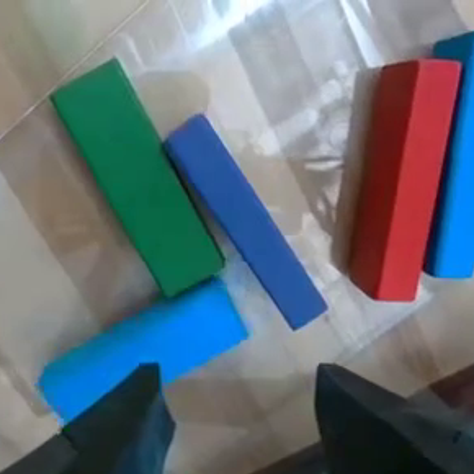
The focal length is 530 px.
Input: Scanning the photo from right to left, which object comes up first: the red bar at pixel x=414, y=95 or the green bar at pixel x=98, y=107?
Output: The red bar.
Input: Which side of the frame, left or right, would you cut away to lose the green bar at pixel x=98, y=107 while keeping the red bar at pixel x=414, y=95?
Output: Left.
